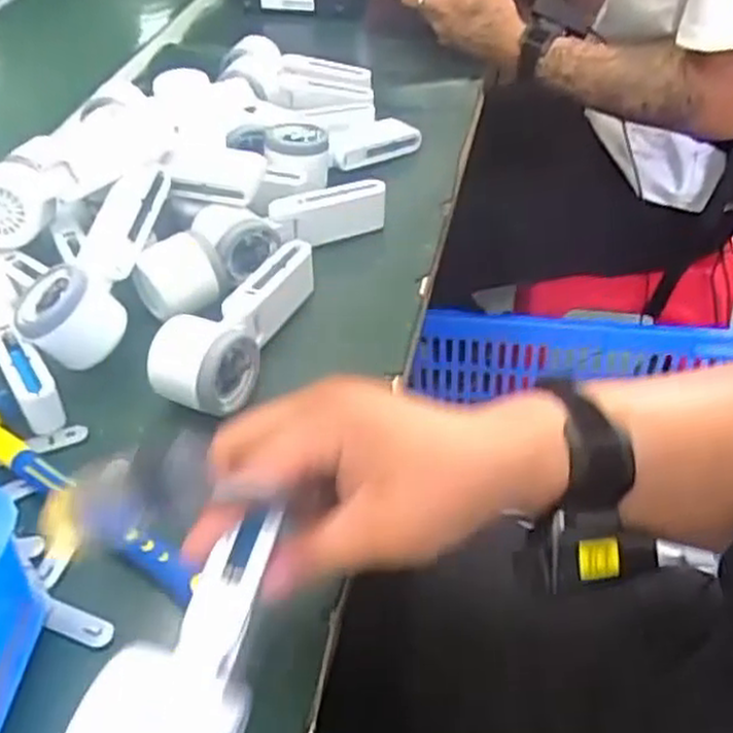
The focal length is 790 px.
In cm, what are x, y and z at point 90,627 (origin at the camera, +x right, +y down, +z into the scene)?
(-14.7, 13.8, 41.7)

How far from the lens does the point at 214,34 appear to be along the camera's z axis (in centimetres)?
102.9

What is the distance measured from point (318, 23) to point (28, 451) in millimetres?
792

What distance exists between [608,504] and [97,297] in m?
0.371

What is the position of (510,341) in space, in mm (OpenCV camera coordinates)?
(203, -36, 1121)

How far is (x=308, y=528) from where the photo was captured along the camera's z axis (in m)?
0.350

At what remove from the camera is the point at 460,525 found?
356mm

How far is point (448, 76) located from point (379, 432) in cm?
67.0

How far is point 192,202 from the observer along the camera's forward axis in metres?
0.625

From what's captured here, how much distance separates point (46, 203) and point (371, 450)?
1.314ft

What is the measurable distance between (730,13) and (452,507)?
649mm

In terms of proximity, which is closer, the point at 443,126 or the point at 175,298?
the point at 175,298

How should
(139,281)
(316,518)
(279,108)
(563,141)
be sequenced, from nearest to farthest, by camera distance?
(316,518), (139,281), (279,108), (563,141)

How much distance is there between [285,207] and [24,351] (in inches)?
9.11

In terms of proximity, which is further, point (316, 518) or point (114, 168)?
point (114, 168)

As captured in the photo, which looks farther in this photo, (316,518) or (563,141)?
(563,141)

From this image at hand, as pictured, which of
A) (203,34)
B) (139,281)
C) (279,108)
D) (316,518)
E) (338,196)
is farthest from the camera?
(203,34)

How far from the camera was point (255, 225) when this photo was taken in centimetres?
61.1

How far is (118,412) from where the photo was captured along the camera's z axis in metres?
0.545

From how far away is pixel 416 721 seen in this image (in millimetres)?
687

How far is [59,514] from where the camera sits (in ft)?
0.876

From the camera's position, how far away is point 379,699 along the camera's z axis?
2.256ft

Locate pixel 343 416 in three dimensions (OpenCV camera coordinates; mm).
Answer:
(-11, 23, 358)
